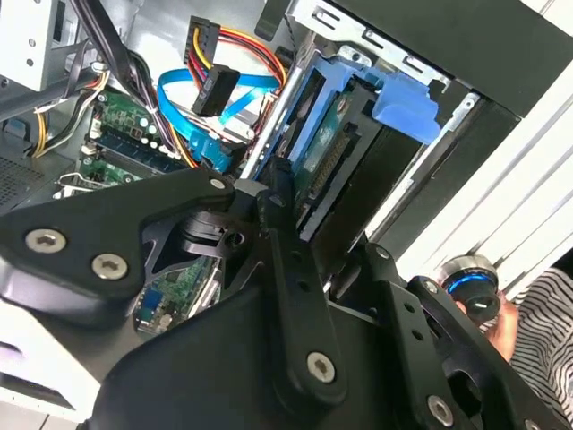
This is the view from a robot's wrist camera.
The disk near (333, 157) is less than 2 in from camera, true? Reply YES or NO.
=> NO
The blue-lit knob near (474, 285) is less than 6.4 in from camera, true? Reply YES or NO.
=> NO
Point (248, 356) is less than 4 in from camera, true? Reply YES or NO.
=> YES
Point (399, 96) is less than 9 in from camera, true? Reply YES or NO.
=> YES
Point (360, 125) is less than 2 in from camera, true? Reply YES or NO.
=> NO
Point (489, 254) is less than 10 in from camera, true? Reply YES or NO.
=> NO
